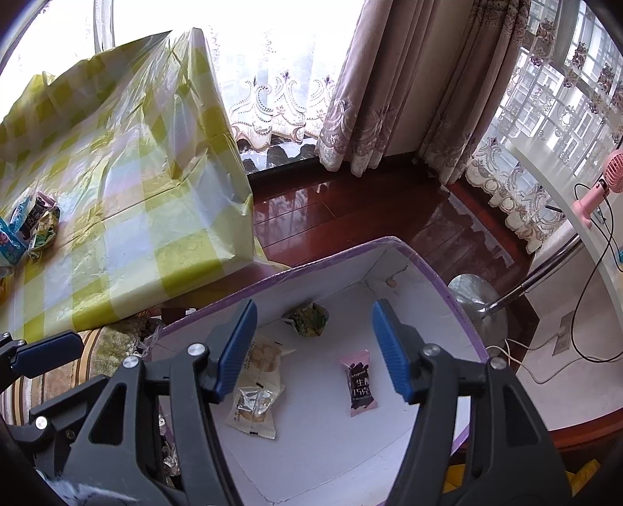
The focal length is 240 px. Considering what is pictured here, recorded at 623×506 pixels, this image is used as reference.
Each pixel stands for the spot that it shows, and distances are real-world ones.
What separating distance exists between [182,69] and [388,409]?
0.54m

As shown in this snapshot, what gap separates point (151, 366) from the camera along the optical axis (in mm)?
64

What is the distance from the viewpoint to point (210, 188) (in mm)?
217

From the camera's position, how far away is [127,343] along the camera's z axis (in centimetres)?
14.7

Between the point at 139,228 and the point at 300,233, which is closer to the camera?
the point at 139,228

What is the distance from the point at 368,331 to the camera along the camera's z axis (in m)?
0.32

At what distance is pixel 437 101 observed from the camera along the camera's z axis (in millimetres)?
1081

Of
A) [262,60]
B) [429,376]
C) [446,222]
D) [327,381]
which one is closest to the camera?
[429,376]

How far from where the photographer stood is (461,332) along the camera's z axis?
0.760 ft

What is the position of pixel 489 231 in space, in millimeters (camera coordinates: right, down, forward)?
(1175, -73, 1306)

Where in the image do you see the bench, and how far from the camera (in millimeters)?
[129, 217], 202 millimeters

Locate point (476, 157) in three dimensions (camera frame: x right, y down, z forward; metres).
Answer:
(0.979, -0.520, 1.150)

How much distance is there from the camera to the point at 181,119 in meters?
0.23

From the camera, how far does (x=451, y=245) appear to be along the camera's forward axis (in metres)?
1.19

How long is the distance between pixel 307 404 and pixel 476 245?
1433 mm

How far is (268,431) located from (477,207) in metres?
1.67

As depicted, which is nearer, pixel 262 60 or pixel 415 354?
pixel 415 354

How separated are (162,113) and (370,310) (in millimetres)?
421
